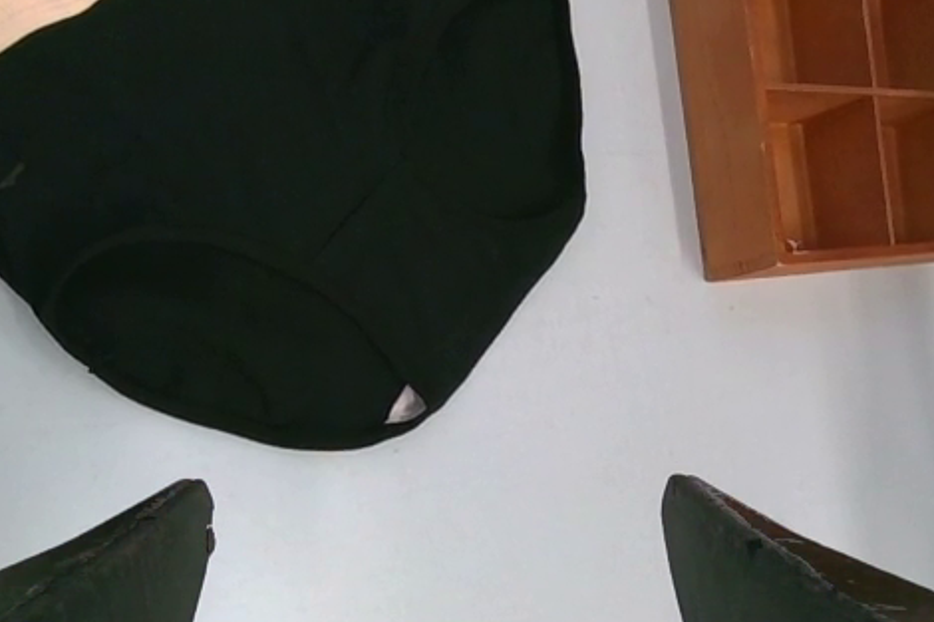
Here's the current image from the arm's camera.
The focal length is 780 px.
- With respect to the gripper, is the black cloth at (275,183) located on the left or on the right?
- left
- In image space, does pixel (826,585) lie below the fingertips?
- yes
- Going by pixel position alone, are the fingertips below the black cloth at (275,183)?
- yes
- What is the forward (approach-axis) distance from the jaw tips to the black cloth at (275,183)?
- 0.184 metres
